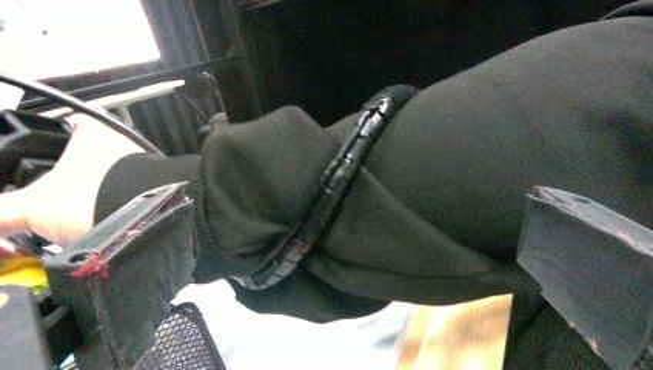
> Which of these is closer to the viewer: point [2, 165] or point [57, 127]?
point [2, 165]
> I'd like the distance from the camera to point [37, 137]. Give it in centimeters.
18.6
> Work out how far point [39, 153] is from the camera's viewpoint. Give it in centimeters.
18.9
> Find the distance between point [16, 224] and the camera. Give it in centimeters.
17.9
> What is the distance between point [2, 165] and point [57, 127], measured point to point (centimeters)?
3.9
